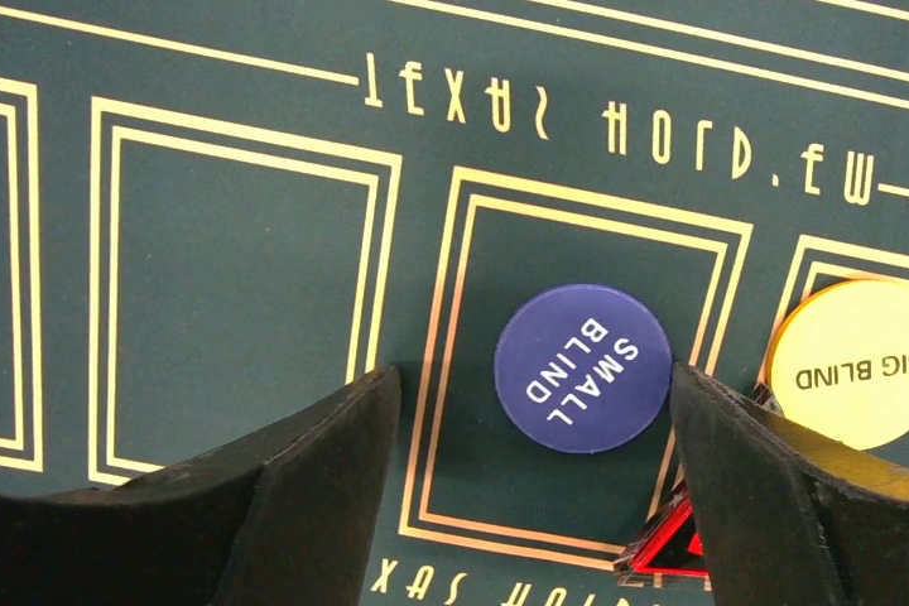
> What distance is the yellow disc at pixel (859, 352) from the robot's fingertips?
It measures 9.0 cm.
